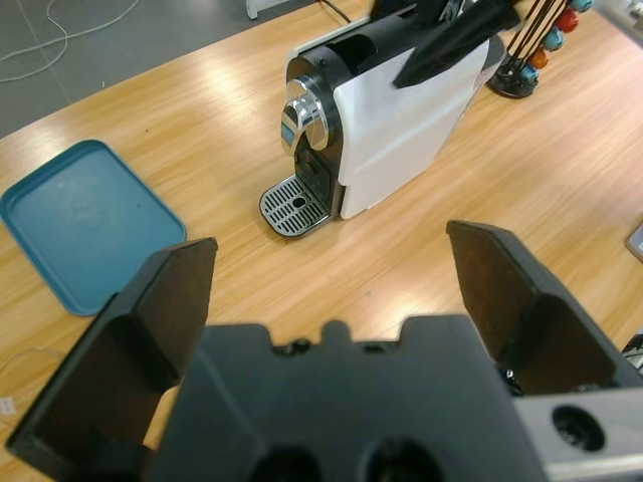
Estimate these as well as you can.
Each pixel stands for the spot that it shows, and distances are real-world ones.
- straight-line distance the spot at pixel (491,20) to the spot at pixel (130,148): 48 centimeters
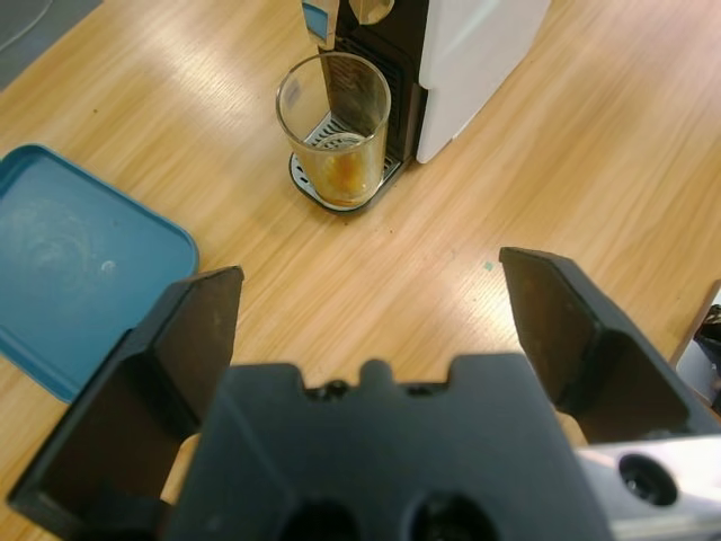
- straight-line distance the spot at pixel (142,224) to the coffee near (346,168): 21 centimeters
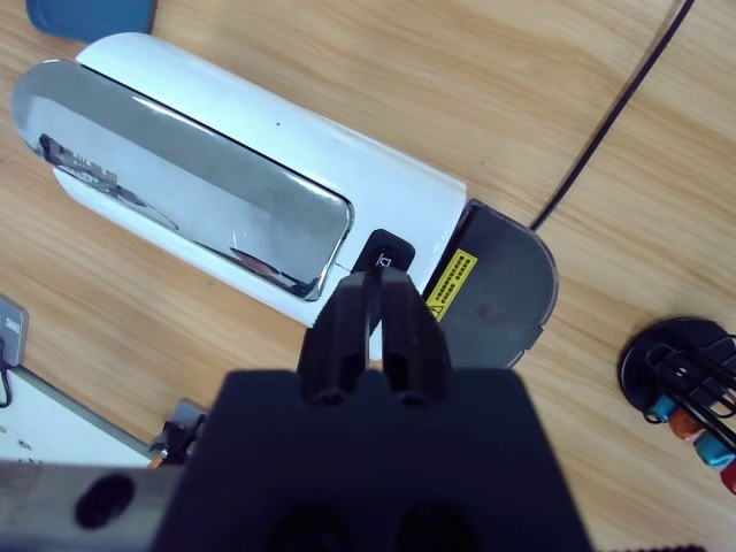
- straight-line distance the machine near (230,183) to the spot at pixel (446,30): 28 centimeters
